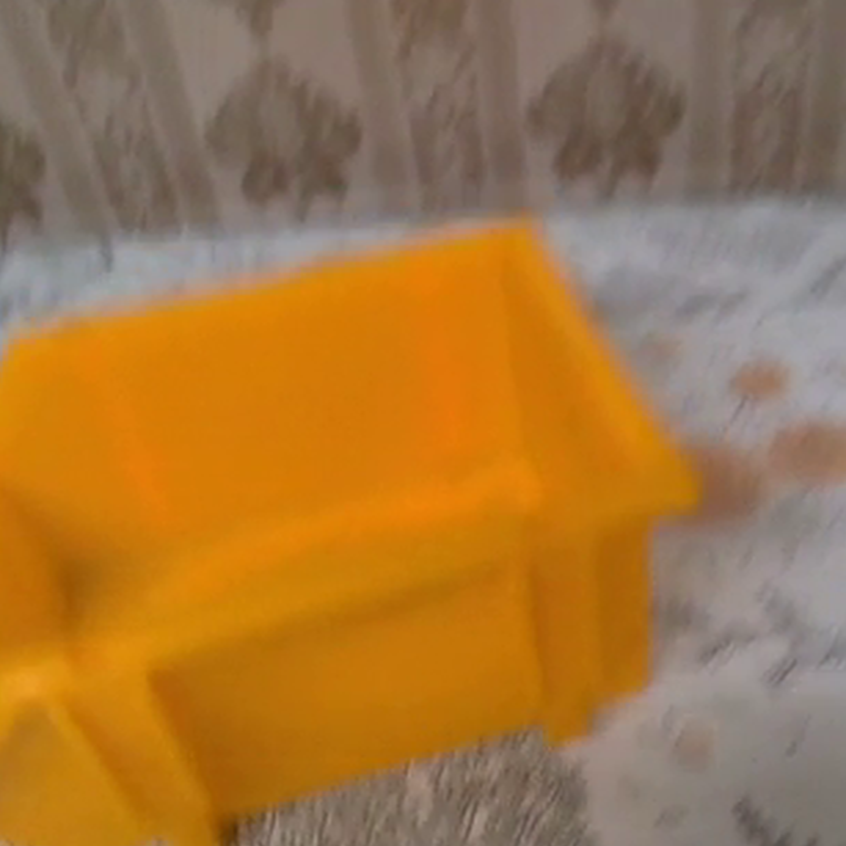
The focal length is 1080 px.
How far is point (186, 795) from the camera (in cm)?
22.6
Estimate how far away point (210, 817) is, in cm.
23.8
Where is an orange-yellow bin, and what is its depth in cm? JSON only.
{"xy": [282, 535], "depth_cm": 32.4}
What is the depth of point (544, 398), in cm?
29.5
